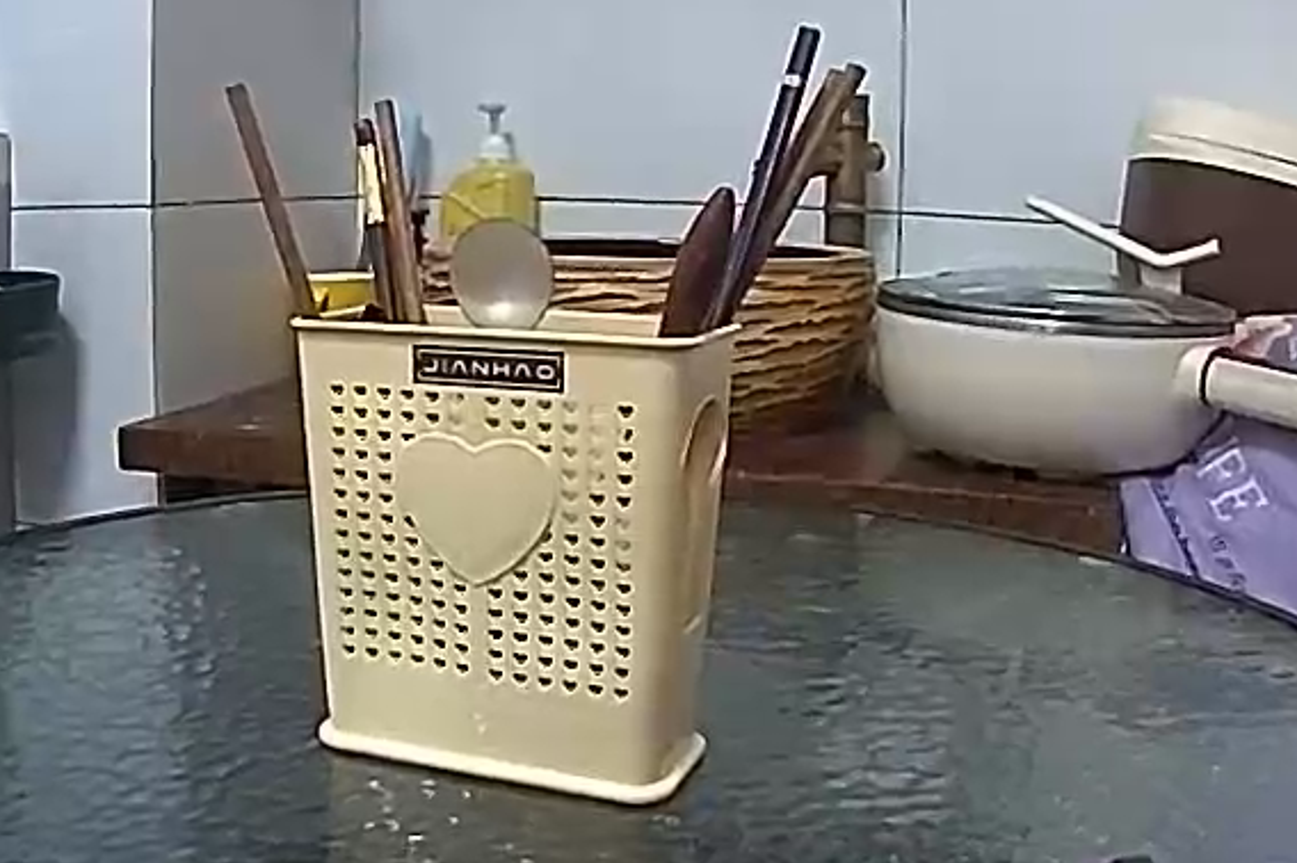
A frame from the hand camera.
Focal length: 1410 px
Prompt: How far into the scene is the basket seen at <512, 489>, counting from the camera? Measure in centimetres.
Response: Approximately 45.7 centimetres.

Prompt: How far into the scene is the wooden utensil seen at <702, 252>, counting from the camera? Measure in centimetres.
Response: Approximately 42.8 centimetres.

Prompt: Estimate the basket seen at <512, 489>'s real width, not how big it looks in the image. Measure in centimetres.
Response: I'd estimate 13.9 centimetres.

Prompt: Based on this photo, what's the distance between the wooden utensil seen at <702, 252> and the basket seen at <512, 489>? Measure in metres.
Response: About 0.098 metres, straight-line.

